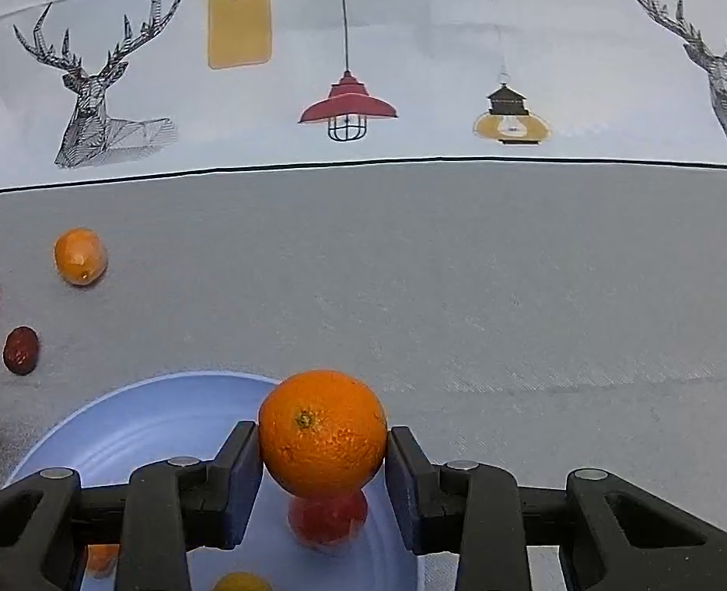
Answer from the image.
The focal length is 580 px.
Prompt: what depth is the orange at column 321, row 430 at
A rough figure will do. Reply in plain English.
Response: Somewhere near 5 inches.

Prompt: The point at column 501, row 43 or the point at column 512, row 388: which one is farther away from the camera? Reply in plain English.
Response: The point at column 501, row 43, I'd say.

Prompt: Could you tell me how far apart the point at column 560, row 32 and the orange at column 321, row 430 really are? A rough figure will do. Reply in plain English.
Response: The distance is about 18 inches.

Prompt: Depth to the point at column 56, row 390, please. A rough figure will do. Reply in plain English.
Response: Approximately 12 inches.

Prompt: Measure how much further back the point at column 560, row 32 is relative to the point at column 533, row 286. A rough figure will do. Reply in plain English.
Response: The point at column 560, row 32 is farther by 5 inches.

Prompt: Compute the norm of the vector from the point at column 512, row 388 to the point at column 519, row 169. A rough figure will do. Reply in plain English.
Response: That's roughly 8 inches.

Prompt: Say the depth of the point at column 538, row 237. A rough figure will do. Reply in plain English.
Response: The camera is 14 inches from the point at column 538, row 237.

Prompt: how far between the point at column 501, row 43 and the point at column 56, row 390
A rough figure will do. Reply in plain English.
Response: Looks like 17 inches.

